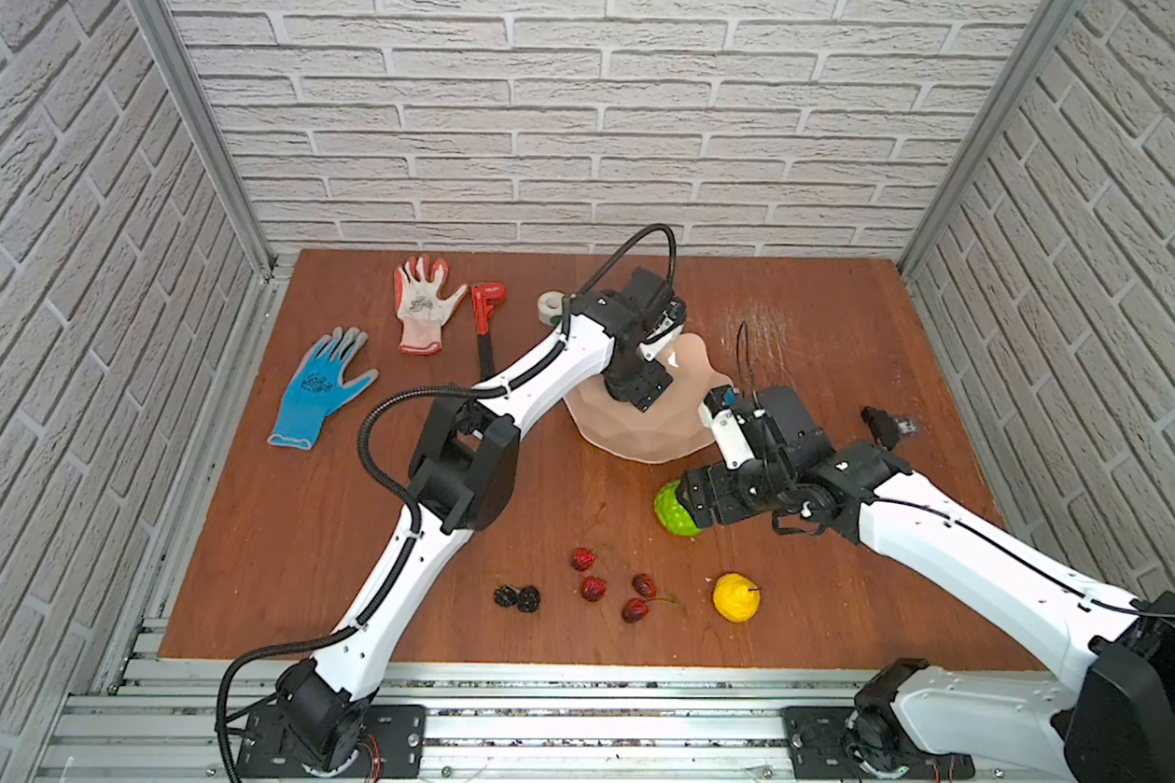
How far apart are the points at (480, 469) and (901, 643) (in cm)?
59.2
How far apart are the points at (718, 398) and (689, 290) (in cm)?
46.5
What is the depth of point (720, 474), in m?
0.754
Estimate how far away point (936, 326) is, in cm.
122.1
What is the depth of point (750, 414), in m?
0.670
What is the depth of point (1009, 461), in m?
1.010
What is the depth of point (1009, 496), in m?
1.013
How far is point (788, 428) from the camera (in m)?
0.650
